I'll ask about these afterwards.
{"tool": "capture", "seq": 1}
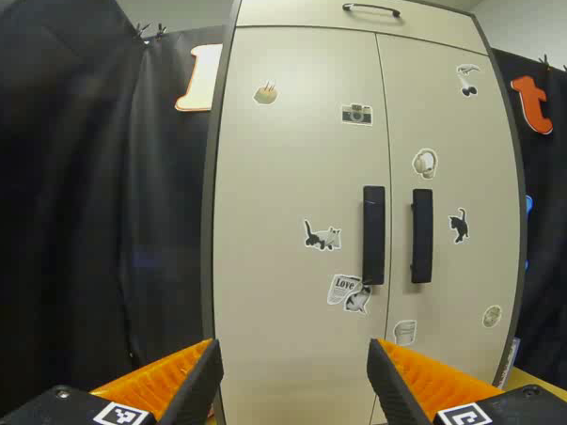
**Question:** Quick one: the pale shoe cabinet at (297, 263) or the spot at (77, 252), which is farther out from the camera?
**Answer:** Between the spot at (77, 252) and the pale shoe cabinet at (297, 263), the one lying at greater depth is the spot at (77, 252).

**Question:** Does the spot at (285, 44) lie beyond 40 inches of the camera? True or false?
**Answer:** false

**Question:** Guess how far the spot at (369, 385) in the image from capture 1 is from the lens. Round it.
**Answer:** The camera sees the spot at (369, 385) in the image from capture 1 at a depth of 15 inches.

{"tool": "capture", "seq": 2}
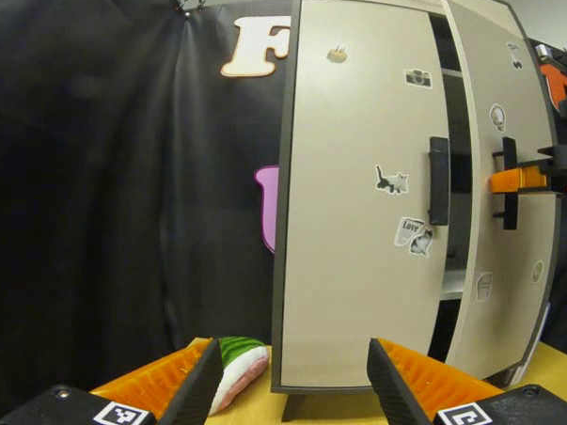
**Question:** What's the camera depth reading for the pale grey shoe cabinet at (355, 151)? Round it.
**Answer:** The camera sees the pale grey shoe cabinet at (355, 151) at a depth of 16 inches.

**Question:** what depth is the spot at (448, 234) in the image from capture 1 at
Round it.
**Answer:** The distance from the camera to the spot at (448, 234) in the image from capture 1 is 15 inches.

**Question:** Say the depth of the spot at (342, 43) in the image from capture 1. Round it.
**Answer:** From the lens, the spot at (342, 43) in the image from capture 1 is about 16 inches away.

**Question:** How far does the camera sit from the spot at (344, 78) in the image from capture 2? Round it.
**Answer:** The range from the camera to the spot at (344, 78) in the image from capture 2 is 16 inches.

